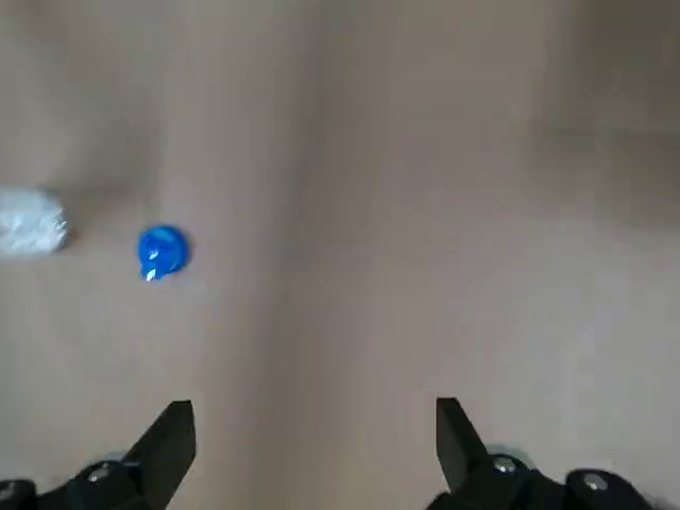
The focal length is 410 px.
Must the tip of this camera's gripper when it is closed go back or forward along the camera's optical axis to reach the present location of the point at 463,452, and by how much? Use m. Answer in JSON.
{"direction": "back", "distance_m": 0.048}

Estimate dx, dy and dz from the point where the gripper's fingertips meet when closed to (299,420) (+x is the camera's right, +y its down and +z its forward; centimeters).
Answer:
(-4.8, 16.2, 38.9)

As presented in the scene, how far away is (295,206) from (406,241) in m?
0.141

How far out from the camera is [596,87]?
0.442 metres

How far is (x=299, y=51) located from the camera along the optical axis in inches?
18.96

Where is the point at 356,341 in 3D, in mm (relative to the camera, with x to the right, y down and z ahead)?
(19, 107, 519)

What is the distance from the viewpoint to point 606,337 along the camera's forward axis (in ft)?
1.559

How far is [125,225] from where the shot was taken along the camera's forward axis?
0.542 metres

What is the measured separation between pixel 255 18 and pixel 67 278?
1.400 feet

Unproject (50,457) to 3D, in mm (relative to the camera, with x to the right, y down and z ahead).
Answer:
(-435, 300, 611)

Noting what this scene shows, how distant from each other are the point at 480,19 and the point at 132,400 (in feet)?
2.161

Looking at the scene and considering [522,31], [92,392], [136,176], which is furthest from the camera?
[92,392]

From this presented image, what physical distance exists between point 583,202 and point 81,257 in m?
0.639

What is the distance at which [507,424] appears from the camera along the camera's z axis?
1.657 feet

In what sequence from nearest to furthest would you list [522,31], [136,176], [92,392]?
1. [522,31]
2. [136,176]
3. [92,392]

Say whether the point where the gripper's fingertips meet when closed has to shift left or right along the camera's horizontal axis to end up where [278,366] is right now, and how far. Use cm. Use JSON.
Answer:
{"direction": "left", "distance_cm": 7.3}

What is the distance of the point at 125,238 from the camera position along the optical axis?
1.787ft

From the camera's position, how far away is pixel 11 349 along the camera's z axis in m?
0.595

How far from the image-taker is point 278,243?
51.7cm

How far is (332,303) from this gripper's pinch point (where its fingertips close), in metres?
0.361

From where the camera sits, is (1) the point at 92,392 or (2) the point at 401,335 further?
(1) the point at 92,392

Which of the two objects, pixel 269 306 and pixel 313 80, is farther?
pixel 269 306

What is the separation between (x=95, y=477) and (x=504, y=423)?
0.510m

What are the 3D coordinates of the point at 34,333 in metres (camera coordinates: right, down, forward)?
(-0.440, 0.109, 0.585)

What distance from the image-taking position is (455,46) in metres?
0.457

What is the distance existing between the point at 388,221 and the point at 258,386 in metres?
0.277
